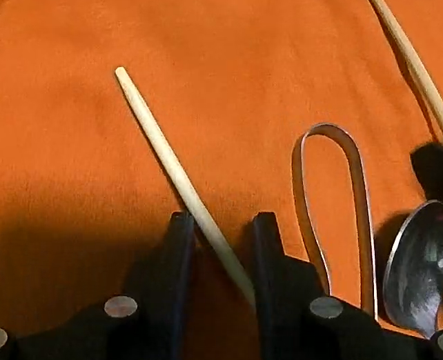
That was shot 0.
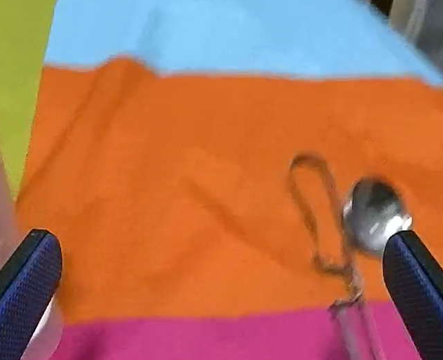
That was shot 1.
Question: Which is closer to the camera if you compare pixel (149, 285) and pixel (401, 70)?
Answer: Pixel (149, 285)

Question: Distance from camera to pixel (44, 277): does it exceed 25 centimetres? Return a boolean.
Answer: False

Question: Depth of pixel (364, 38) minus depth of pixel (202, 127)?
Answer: 10.2 centimetres

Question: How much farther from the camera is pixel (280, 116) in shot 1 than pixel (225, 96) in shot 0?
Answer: 14.7 centimetres

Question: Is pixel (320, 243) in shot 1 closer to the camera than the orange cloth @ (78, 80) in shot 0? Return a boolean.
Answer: False

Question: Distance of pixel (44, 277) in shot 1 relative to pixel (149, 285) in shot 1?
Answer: 9.0 centimetres

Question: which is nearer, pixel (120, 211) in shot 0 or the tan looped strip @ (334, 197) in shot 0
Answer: Pixel (120, 211) in shot 0

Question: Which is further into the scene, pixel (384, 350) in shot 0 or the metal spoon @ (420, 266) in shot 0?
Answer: The metal spoon @ (420, 266) in shot 0

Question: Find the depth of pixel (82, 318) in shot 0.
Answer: 8.0 centimetres

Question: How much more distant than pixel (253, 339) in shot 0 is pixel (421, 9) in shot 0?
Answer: 6.9 centimetres

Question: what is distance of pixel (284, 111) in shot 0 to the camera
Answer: 14.9 centimetres

